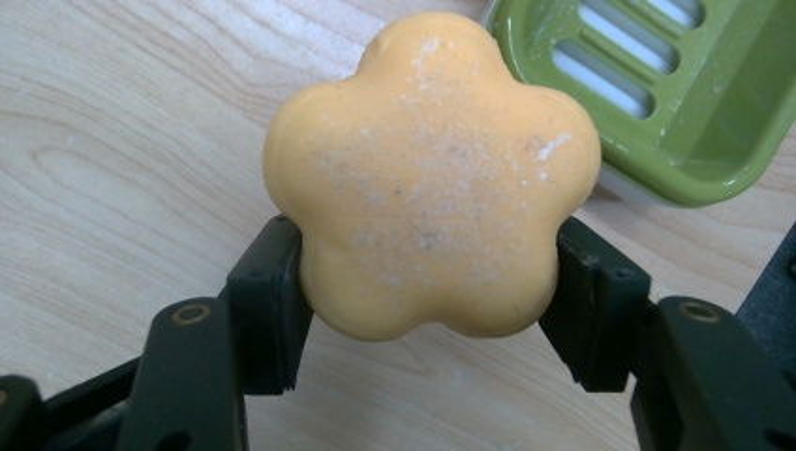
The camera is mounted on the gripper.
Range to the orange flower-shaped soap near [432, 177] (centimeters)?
Estimated at 7.1 cm.
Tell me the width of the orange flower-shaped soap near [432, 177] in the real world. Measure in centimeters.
Maybe 6.0 cm.
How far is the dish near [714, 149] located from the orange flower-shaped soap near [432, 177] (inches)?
About 4.4 in apart.
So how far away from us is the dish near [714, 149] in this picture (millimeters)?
It's 129 mm away.
